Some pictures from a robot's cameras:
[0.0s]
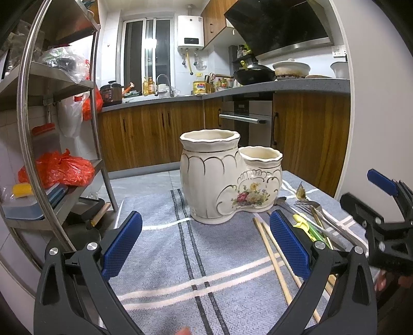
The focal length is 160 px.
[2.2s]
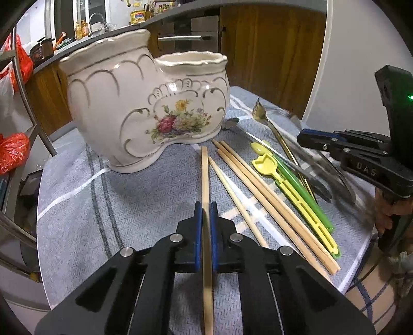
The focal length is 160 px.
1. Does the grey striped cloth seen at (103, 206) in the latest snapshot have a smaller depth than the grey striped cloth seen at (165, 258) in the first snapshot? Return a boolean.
true
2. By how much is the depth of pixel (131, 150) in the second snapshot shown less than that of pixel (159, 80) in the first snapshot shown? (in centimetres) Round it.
165 centimetres
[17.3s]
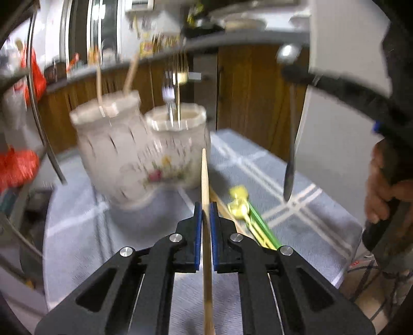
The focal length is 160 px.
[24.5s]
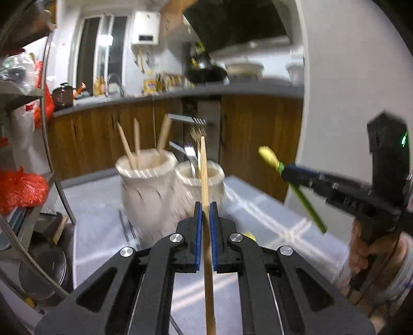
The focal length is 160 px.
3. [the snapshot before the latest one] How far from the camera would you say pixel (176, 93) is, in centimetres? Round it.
22 centimetres
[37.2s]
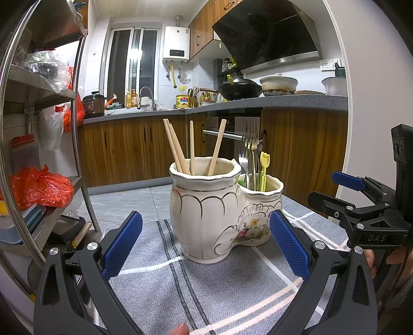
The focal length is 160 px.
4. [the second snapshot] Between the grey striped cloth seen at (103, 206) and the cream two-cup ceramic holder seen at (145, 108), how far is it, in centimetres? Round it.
10 centimetres
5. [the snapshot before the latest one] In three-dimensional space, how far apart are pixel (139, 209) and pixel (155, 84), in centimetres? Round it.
188 centimetres
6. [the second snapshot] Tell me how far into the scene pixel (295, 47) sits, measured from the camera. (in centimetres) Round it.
27 centimetres
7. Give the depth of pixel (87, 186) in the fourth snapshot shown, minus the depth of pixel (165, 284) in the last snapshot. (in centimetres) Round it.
112 centimetres
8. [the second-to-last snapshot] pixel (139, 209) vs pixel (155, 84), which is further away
pixel (155, 84)
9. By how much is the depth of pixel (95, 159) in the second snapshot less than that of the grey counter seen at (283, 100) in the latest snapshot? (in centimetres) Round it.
31 centimetres
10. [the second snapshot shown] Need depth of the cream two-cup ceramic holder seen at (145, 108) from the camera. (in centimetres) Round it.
11 centimetres
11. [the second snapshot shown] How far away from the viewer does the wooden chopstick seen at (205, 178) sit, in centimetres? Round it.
15 centimetres
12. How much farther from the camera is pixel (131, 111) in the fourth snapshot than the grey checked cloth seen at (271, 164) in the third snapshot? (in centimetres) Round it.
110 centimetres
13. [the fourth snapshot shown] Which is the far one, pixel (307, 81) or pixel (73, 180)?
pixel (73, 180)
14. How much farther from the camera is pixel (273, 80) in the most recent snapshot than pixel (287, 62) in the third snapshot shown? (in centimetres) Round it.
62 centimetres
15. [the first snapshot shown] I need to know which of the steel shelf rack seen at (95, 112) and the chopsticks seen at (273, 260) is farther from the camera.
the steel shelf rack
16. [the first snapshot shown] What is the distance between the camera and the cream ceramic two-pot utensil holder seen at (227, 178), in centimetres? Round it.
20 centimetres
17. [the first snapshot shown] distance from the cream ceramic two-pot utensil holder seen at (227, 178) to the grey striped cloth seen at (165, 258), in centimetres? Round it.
13 centimetres
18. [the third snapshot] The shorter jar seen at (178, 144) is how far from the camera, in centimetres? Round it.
18 centimetres
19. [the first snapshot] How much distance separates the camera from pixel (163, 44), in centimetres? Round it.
171 centimetres
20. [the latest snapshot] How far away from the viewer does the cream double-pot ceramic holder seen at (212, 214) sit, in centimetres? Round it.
16 centimetres
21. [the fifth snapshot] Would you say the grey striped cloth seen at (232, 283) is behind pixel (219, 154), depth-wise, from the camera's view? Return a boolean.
false
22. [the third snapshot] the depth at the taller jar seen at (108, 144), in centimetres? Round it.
13 centimetres
